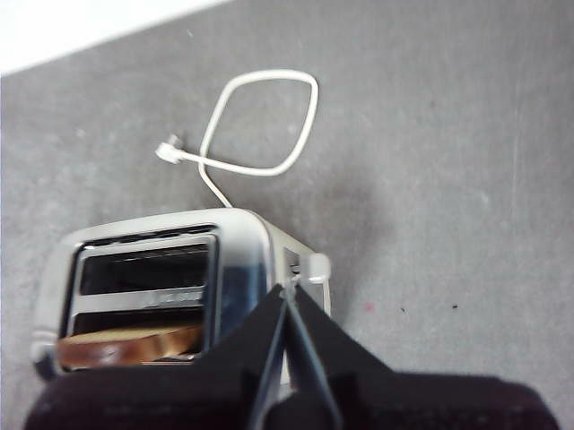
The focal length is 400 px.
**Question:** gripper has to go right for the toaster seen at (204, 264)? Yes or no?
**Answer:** no

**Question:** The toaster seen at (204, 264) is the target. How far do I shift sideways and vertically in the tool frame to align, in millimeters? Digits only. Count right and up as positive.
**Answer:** [-81, -104]

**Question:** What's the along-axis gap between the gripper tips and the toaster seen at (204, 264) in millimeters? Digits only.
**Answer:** 211

